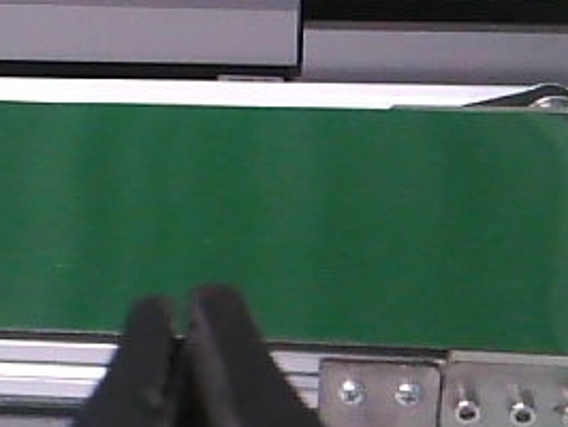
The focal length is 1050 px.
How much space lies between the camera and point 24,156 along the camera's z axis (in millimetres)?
390

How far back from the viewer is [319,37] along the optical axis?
615 millimetres

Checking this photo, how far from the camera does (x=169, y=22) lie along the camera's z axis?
604mm

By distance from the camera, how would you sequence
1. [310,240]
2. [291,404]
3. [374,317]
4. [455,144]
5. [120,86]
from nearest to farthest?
[291,404] → [374,317] → [310,240] → [455,144] → [120,86]

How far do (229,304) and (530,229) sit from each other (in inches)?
10.53

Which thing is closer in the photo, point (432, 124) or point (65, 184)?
point (65, 184)

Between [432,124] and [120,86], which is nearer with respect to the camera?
[432,124]

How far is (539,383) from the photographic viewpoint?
0.999ft

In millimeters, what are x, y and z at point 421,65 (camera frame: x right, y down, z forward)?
(81, -88, 626)

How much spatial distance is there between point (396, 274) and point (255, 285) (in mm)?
44

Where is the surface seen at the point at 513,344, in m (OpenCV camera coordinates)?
(0.063, 0.036, 0.310)

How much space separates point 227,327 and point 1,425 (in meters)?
0.290

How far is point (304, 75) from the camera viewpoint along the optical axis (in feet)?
2.063

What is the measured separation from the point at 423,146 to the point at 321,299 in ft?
0.354

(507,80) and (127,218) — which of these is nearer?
(127,218)

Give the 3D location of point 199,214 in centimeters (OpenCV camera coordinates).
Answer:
(-2.9, 0.0, 36.3)

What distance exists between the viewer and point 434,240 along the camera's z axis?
1.160 ft

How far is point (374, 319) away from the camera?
0.317 m

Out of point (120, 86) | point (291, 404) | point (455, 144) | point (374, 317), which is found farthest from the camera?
point (120, 86)

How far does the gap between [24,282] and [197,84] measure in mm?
311

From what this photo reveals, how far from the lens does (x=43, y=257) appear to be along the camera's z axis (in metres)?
0.336

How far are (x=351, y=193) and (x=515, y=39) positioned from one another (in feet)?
0.916

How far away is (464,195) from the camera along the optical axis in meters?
0.380
